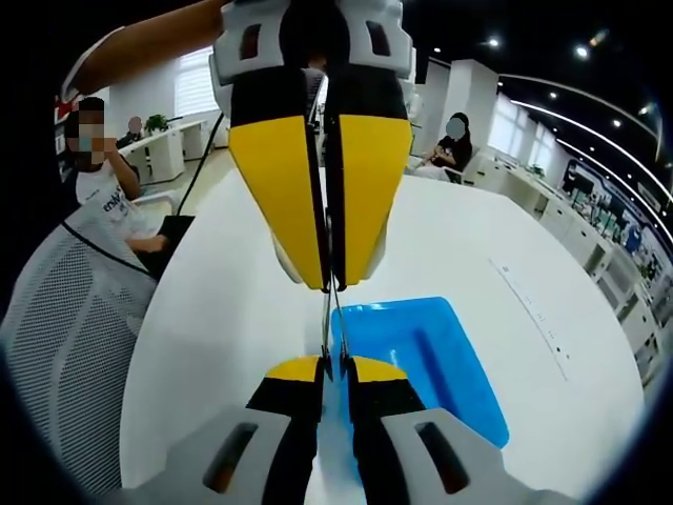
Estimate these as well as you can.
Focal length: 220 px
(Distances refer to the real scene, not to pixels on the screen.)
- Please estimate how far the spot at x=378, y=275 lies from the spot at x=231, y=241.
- 231 millimeters.
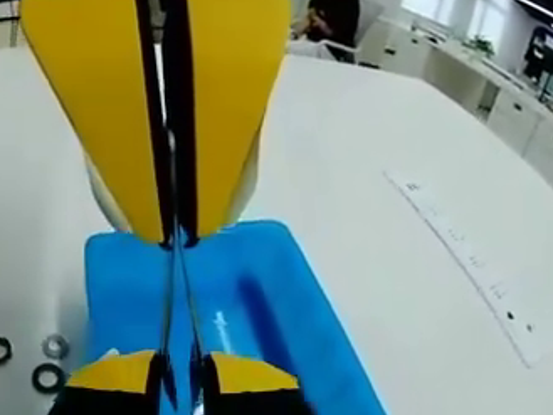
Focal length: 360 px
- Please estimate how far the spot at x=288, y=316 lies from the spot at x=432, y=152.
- 447 millimeters.
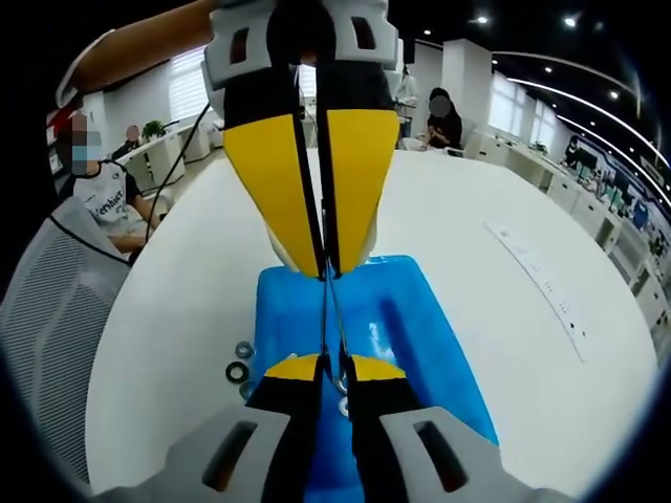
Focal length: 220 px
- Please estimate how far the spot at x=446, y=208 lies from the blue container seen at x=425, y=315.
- 278 millimeters.
